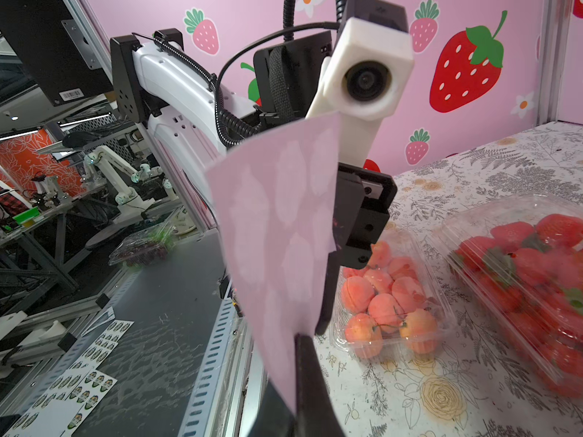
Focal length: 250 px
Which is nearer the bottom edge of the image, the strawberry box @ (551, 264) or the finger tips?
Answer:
The finger tips are closer to the bottom edge than the strawberry box @ (551, 264).
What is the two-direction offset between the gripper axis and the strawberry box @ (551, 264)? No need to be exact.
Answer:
You'd move 27 cm to the right and 7 cm down.
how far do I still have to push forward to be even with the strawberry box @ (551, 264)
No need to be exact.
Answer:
I'd say 15 cm.
